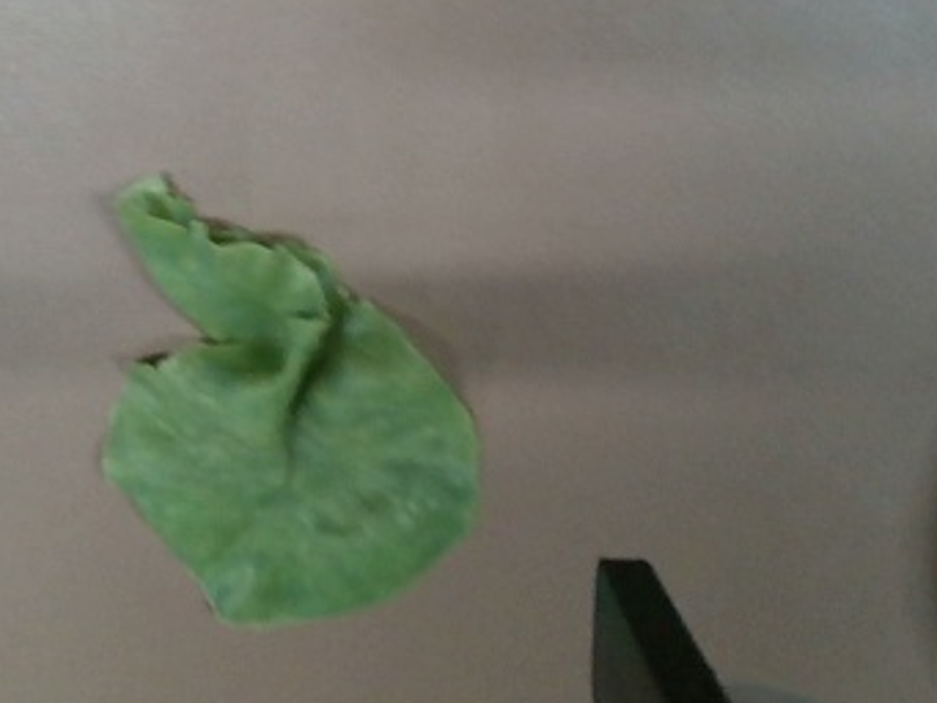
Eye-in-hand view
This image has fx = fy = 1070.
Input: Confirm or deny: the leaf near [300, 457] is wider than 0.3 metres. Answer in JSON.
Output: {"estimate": false}
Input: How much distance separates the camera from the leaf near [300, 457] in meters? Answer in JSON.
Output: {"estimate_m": 0.319}
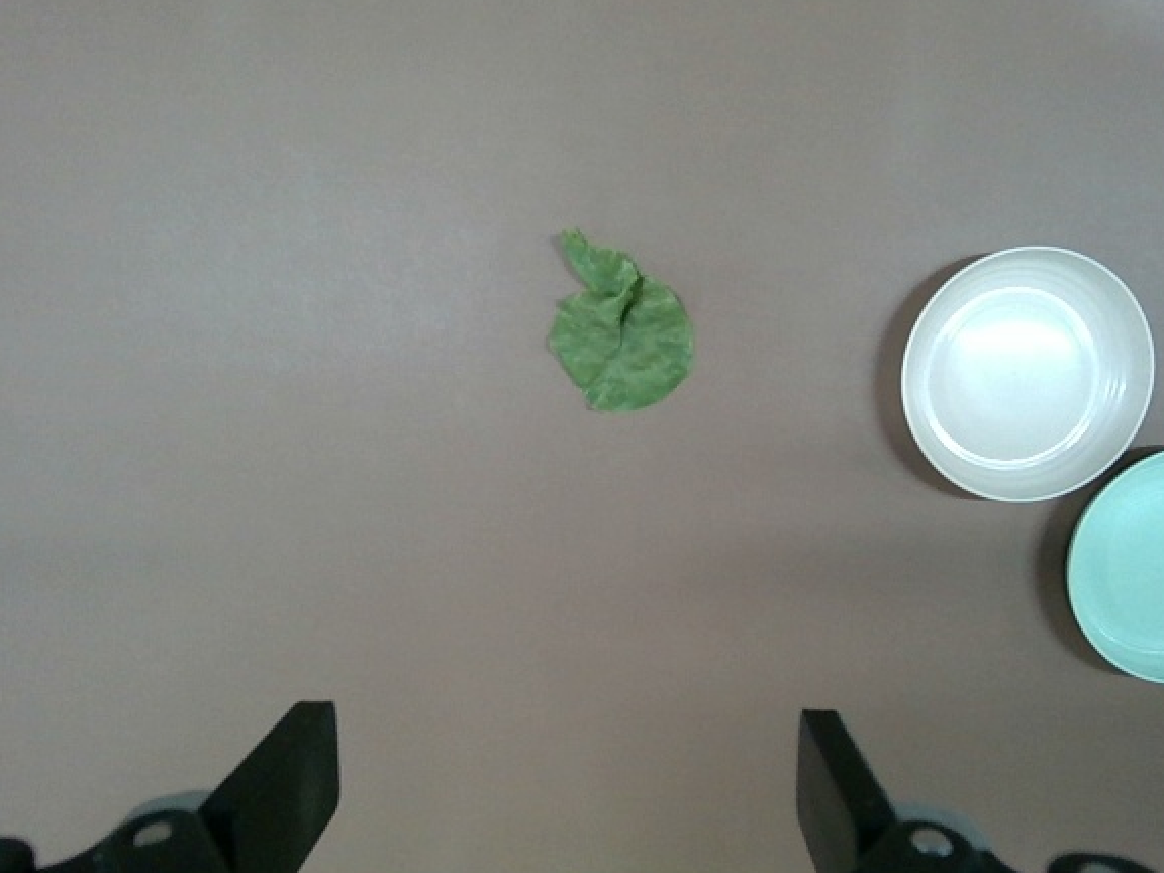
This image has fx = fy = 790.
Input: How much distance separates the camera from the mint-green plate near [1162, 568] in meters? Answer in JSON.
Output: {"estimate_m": 0.640}
